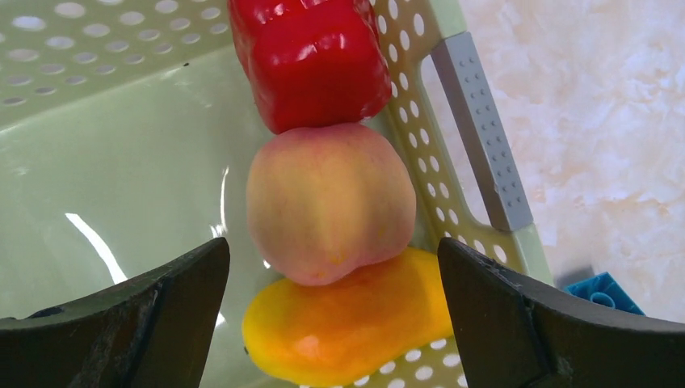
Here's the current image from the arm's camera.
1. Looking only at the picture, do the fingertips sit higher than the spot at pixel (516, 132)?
No.
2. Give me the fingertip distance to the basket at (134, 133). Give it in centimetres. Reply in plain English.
13.6 centimetres, roughly.
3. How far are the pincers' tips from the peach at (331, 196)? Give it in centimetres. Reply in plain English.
approx 2.3 centimetres
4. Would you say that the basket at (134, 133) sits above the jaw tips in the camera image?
Yes.
